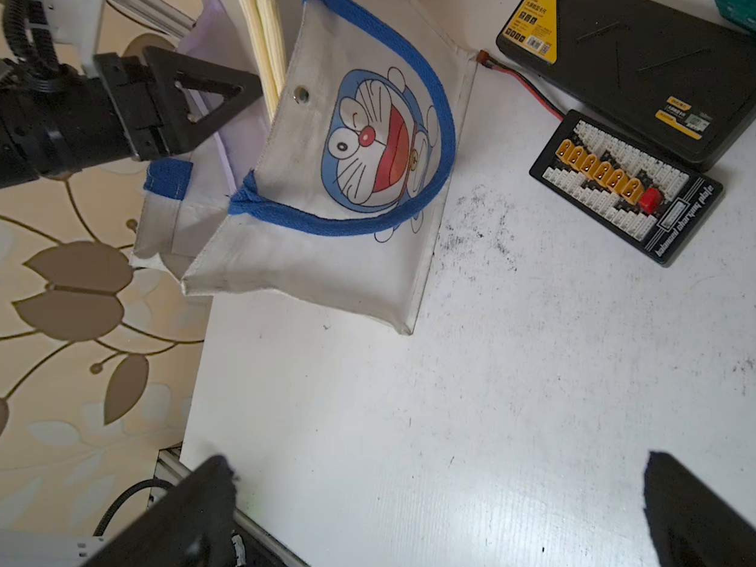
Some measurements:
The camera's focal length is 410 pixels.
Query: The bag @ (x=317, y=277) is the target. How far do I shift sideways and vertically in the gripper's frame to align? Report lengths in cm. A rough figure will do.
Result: Left: 10 centimetres and down: 10 centimetres
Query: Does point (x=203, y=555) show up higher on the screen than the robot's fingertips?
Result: No
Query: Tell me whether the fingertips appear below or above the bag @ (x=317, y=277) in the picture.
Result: Below
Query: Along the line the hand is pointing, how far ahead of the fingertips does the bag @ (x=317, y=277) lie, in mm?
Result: 255 millimetres
